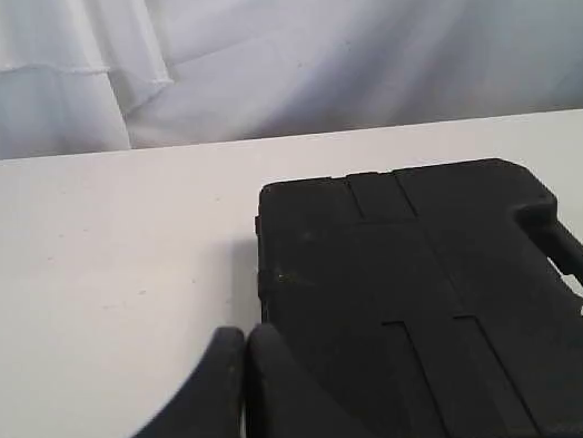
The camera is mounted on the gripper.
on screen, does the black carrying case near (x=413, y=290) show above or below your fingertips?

above

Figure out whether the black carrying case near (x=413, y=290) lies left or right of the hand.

right

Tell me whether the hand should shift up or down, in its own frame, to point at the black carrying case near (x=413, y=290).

down

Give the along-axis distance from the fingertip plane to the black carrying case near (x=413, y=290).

approx. 7.4 in

